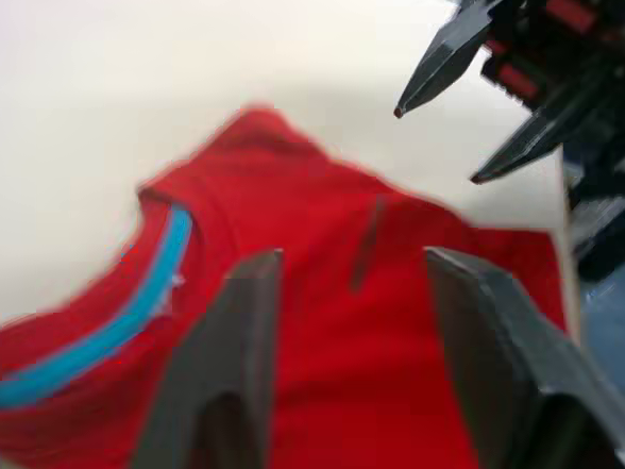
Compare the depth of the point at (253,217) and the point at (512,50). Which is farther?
the point at (253,217)
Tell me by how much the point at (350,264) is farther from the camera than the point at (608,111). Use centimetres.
5.8 cm
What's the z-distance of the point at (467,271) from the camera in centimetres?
7.7 cm
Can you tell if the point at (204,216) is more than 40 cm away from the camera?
no
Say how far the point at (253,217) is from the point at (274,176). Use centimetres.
4.0 cm
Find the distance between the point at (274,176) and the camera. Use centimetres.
25.8 cm
